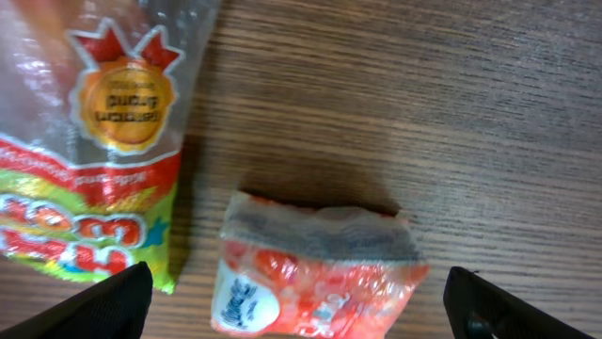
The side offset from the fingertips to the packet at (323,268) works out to 8 millimeters right.
